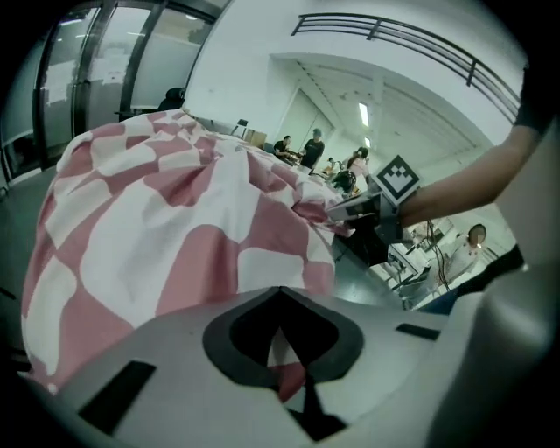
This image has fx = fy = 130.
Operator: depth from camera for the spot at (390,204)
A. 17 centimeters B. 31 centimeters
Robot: A.
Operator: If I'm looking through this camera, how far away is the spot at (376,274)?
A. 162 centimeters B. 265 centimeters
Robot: A.
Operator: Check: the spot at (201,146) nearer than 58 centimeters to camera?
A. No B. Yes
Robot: B.
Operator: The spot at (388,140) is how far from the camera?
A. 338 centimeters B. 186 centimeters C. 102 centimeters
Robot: A.
